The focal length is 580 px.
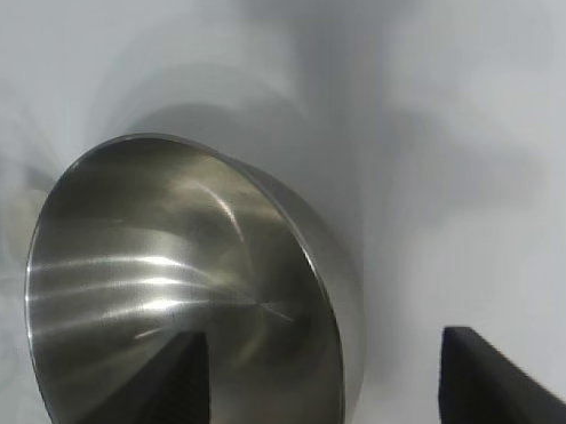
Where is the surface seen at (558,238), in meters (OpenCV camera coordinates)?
(0.087, 0.008, 0.183)

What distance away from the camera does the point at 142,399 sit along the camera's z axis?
9.1cm

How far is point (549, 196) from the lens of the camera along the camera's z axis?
0.605 feet

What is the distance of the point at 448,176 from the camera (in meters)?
0.201

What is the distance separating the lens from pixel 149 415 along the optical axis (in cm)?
8.6

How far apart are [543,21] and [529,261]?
0.251ft

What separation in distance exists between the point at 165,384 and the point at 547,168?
14.3 centimetres

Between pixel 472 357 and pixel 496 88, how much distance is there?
119 mm

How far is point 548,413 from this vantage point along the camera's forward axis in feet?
0.272

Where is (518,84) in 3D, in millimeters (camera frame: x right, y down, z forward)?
(76, -42, 189)

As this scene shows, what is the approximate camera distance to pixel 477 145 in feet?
0.641

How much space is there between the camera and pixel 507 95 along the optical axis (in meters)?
0.191

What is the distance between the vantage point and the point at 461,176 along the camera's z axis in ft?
0.650

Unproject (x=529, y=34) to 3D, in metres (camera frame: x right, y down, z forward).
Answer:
(0.079, -0.057, 0.187)

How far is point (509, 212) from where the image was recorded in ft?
0.623
